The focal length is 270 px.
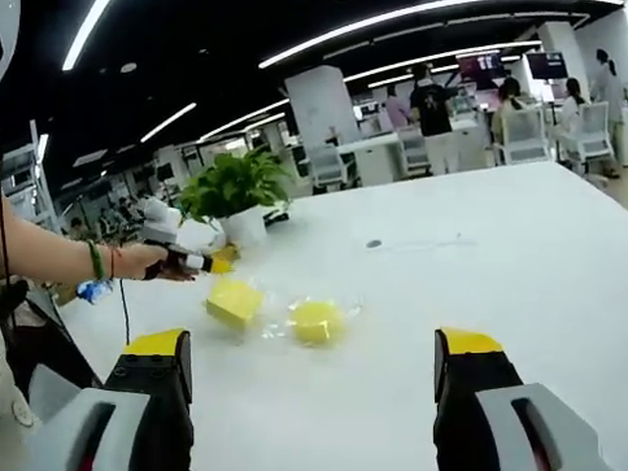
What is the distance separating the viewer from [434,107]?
2.42 metres

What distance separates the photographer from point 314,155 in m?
3.68

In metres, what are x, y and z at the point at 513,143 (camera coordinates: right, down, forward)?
(1.840, -0.802, 1.929)

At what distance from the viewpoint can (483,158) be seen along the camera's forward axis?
2.67m

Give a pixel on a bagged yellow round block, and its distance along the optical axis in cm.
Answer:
(315, 321), 39.6 cm

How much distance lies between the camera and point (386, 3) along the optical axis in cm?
263.3

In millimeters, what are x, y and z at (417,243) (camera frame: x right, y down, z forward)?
(235, 20, 597)

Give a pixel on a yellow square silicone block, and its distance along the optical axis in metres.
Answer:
(232, 301), 0.473 metres

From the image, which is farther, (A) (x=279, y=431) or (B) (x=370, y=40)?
(B) (x=370, y=40)

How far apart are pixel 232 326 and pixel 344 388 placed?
10.03 inches

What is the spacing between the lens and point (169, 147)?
4951 mm

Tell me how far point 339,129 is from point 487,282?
17.604 feet

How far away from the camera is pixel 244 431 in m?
0.27

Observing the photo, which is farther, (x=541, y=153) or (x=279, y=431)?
(x=541, y=153)

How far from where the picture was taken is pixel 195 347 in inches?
17.98

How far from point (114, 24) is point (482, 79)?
406.4 centimetres

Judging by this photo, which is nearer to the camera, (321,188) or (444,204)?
(444,204)

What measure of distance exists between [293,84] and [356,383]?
5814 millimetres

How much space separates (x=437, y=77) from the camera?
4803 millimetres
